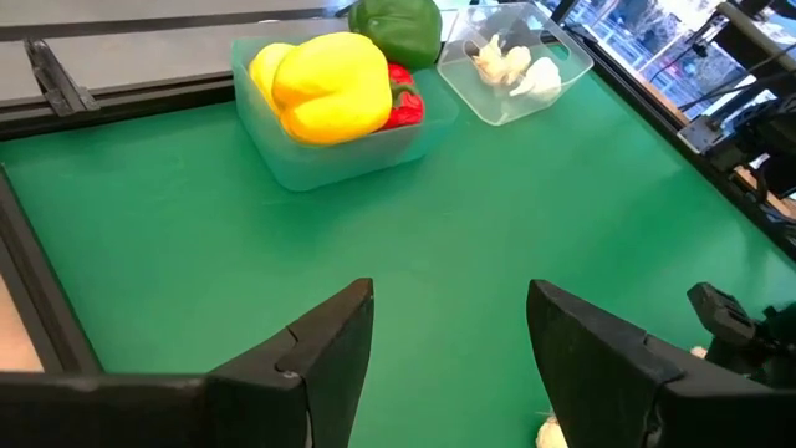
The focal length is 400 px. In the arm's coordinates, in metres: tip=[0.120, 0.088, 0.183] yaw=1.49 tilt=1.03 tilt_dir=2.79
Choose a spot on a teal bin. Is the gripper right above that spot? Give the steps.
Teal bin: pixel (307, 167)
Going straight down, the gripper lands at: (294, 424)
Error right in the image ≈ -0.025 m (as if seen from straight overhead; perspective puts the point's pixel right of the landing spot)
Error up in the image ≈ 0.179 m
Image right, in the arm's axes = (cos(yaw), sin(yaw)) = (cos(1.49), sin(1.49)) = (0.081, 0.997)
Image up, in the arm's axes = (-sin(yaw), cos(yaw)) = (-0.997, 0.081)
Move = error right × image right + error up × image up = -0.025 × (0.081, 0.997) + 0.179 × (-0.997, 0.081) = (-0.180, -0.010) m
Target = tip + move = (0.120, 0.088) + (-0.180, -0.010) = (-0.060, 0.078) m
Distance to move = √((-0.180)² + (-0.010)²) = 0.180 m
Lined up (within 0.02 m)? 0.180 ≥ 0.02, so no
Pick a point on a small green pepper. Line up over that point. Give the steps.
Small green pepper: pixel (399, 23)
Going straight down, the gripper lands at: (294, 424)
Error right in the image ≈ 0.021 m
Error up in the image ≈ 0.305 m
Image right, in the arm's axes = (cos(yaw), sin(yaw)) = (cos(1.49), sin(1.49)) = (0.081, 0.997)
Image up, in the arm's axes = (-sin(yaw), cos(yaw)) = (-0.997, 0.081)
Move = error right × image right + error up × image up = 0.021 × (0.081, 0.997) + 0.305 × (-0.997, 0.081) = (-0.302, 0.046) m
Target = tip + move = (0.120, 0.088) + (-0.302, 0.046) = (-0.182, 0.134) m
Distance to move = √((-0.302)² + 0.046²) = 0.305 m
Already lined up (within 0.02 m)? 0.305 ≥ 0.02, so no
